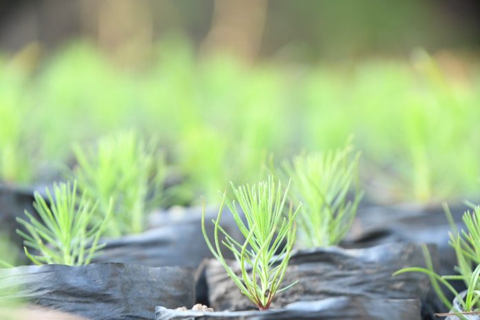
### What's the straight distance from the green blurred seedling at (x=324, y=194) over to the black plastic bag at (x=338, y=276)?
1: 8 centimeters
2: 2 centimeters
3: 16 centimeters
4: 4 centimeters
4

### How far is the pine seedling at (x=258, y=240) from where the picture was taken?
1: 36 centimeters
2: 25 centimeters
1

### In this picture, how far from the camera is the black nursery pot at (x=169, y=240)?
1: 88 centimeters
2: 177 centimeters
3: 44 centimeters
3

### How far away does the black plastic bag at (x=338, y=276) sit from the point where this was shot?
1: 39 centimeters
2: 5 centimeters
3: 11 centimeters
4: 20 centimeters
1

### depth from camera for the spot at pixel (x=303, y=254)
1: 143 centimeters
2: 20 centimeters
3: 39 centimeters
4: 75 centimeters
3

